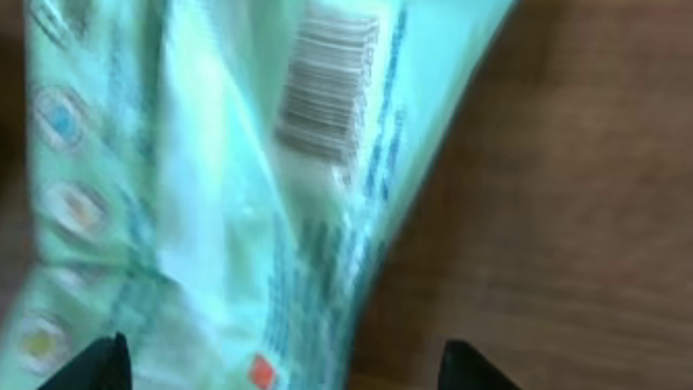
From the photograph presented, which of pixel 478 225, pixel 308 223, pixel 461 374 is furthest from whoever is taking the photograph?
pixel 478 225

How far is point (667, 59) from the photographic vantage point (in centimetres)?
10.8

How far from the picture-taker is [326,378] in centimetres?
11.8

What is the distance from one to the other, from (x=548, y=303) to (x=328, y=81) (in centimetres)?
6.0

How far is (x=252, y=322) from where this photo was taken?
118 millimetres

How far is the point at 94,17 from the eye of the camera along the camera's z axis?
4.17 inches

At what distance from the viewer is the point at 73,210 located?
12.2cm

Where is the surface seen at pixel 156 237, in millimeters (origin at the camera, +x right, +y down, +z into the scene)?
(-34, 7, 118)

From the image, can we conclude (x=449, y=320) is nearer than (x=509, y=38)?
No

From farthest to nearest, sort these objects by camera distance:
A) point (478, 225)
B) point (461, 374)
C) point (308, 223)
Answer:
point (478, 225) → point (308, 223) → point (461, 374)

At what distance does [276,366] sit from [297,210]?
0.03m

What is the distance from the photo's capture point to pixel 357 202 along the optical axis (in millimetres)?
106

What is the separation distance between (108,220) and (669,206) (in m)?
0.10

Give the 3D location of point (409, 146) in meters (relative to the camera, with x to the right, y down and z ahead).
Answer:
(0.009, -0.007, 0.102)

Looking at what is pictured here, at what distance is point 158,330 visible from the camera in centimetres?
12.7

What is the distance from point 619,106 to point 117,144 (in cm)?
8.4

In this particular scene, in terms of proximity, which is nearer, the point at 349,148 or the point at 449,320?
the point at 349,148

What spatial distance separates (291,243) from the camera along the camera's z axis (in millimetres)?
110

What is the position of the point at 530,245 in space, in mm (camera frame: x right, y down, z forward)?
(33, 9, 127)

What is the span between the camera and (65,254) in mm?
128
